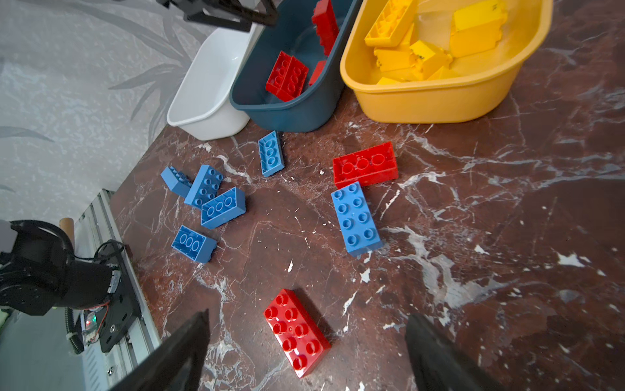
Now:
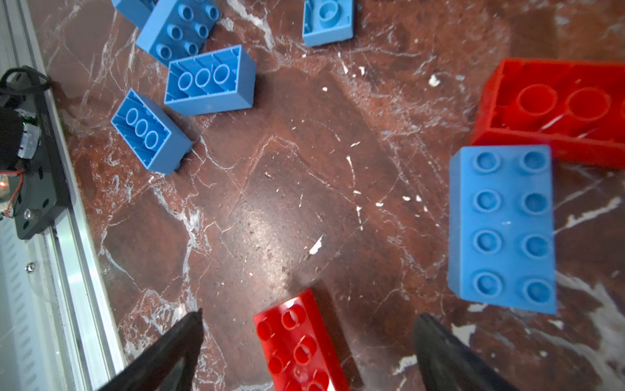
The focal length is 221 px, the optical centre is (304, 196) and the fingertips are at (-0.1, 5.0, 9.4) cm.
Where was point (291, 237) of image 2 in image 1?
[277, 268]
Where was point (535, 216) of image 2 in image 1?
[359, 206]
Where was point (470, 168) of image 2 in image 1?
[334, 199]
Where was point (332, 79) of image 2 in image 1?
[280, 186]
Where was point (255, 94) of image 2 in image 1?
[246, 205]
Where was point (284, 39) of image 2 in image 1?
[255, 177]
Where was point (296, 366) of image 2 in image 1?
[289, 327]
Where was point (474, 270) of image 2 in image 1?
[348, 237]
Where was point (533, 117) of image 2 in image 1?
[348, 174]
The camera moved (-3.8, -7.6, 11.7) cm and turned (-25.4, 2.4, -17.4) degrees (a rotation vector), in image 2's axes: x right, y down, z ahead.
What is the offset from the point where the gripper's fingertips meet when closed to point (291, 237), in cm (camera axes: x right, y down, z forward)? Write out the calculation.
In image 1: (277, 268)
Lens distortion: small
Corrected for the turn = (277, 268) rotated by (25.4, -2.4, 17.4) degrees = (264, 157)
Shift in y = 157 − 237 = -80 px
Pixels from centre = 157 − 196 = -39 px
Depth = (focal length × move down − pixels from centre × move ahead) / shift = (221 × (-7.6) − (-39) × 11.7) / (-80) = (-1679.6 − (-456.3)) / (-80) = -1223.3 / (-80) = 15.3 cm
Right of the camera ≈ -0.9 cm
Down from the camera ≈ 2.6 cm
Offset = (right, down, depth) − fingertips = (-0.9, 2.6, 15.3) − (-0.1, 5.0, 9.4) = (-0.8, -2.4, 5.9) cm
Would closing now pinch that exact spot? no
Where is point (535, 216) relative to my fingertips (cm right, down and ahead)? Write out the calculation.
In image 1: (359, 206)
Lens distortion: small
Corrected for the turn = (359, 206) rotated by (25.4, -2.4, 17.4) degrees = (362, 121)
Shift in x = 362 − 535 = -173 px
Pixels from centre = 362 − 304 = 58 px
Depth = (focal length × move right − pixels from centre × move ahead) / shift = (221 × (-3.8) − 58 × 11.7) / (-173) = (-839.8 − 678.6) / (-173) = -1518.4 / (-173) = 8.8 cm
Right of the camera = (x − centre x) × depth / focal length = (535 − 304) × 8.8 / 221 = 9.2 cm
Down from the camera = (y − centre y) × depth / focal length = (216 − 196) × 8.8 / 221 = 0.8 cm
Offset = (right, down, depth) − fingertips = (9.2, 0.8, 8.8) − (-0.1, 5.0, 9.4) = (9.3, -4.2, -0.6) cm
Would closing now pinch that exact spot? no
